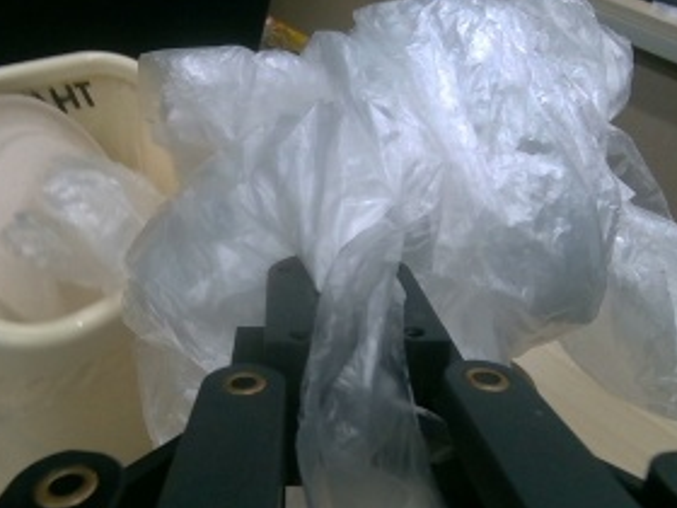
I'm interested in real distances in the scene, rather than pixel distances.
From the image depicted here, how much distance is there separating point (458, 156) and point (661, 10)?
4.634 ft

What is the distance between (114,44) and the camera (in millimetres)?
1131

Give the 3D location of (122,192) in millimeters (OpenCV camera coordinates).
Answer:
(-90, -26, 211)

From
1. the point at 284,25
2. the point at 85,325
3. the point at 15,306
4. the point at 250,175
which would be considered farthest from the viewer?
the point at 284,25

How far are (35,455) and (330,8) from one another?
1611 mm

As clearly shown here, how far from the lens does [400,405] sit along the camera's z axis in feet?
0.25

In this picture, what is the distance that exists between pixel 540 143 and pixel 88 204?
0.16m

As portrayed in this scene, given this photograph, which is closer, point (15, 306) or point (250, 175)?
point (250, 175)

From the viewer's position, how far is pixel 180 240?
12.0 cm

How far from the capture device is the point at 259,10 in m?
1.34

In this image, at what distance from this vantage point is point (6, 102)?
21.5cm

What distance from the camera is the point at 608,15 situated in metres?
1.22

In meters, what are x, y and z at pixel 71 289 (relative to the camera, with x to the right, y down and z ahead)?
(-0.107, 0.014, 0.201)

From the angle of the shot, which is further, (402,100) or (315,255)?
(402,100)

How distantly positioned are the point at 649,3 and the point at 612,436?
1256 millimetres

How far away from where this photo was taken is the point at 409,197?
122mm

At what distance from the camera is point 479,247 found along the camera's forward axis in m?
0.13

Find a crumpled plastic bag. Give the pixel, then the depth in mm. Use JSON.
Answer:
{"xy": [448, 187], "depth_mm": 130}
